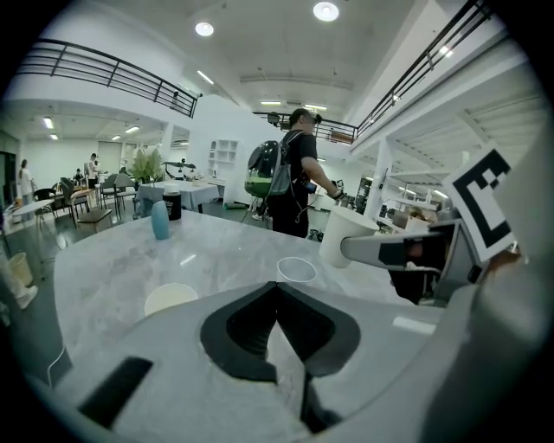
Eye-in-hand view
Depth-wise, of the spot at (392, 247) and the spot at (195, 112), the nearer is the spot at (392, 247).
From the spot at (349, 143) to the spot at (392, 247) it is 579 cm.
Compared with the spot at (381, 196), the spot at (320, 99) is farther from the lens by 273 cm.
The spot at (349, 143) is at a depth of 430 cm.
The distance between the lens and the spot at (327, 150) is 444 cm.
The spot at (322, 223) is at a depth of 382 cm.
